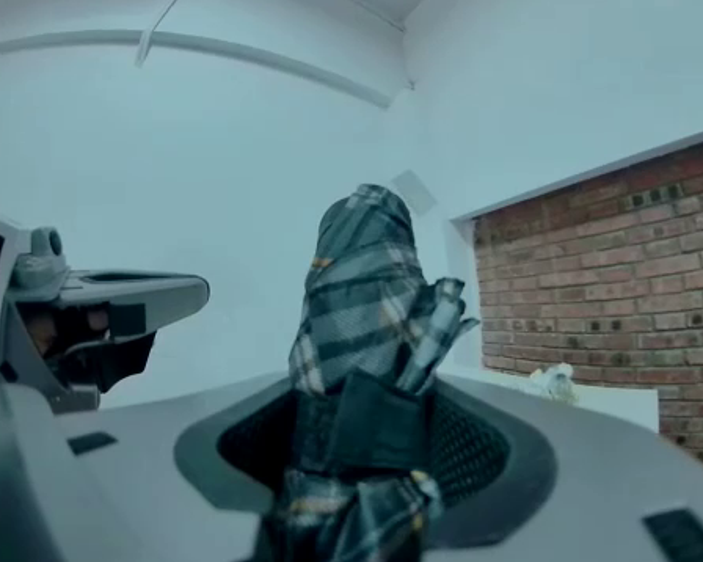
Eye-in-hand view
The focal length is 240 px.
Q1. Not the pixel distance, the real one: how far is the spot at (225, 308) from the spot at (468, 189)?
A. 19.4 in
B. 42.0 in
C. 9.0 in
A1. B. 42.0 in

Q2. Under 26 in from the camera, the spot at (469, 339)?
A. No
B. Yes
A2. A. No

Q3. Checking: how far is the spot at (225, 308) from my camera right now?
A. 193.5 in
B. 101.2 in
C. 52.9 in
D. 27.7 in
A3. D. 27.7 in

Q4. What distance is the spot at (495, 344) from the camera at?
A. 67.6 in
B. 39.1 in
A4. B. 39.1 in

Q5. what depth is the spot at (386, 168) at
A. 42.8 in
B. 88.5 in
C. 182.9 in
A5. A. 42.8 in

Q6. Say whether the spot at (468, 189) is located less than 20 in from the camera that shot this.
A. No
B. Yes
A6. A. No

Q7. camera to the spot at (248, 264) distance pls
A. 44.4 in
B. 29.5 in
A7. B. 29.5 in

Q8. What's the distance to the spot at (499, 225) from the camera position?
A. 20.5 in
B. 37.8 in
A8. B. 37.8 in

